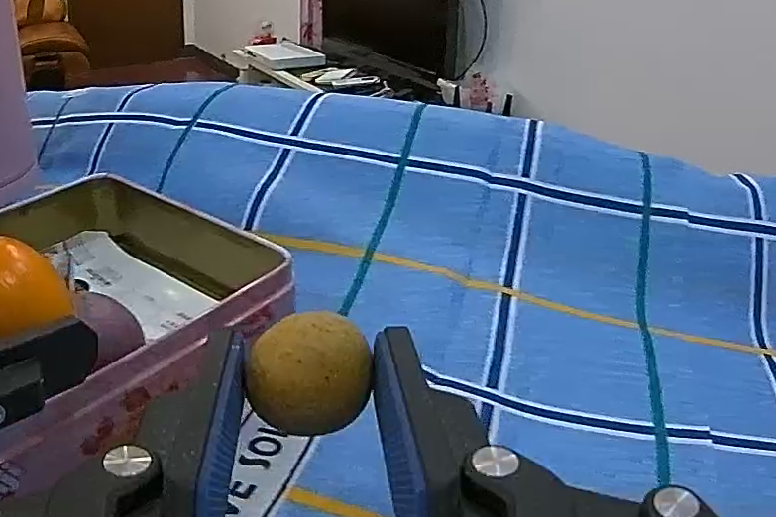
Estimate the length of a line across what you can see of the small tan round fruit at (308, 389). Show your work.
Physical size ≈ 2.4 cm
Edges: (308, 312), (308, 435)
Apparent size = 435 − 312 = 123 px
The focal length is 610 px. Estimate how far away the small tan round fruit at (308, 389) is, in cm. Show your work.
Depth = focal length × physical size / apparent size = 610 × 2.4 / 123 = 11.9 cm
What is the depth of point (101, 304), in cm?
21.9
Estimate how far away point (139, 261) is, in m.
0.33
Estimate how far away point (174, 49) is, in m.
4.44
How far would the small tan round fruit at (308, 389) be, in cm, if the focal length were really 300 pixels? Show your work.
Depth = focal length × physical size / apparent size = 300 × 2.4 / 123 = 5.9 cm
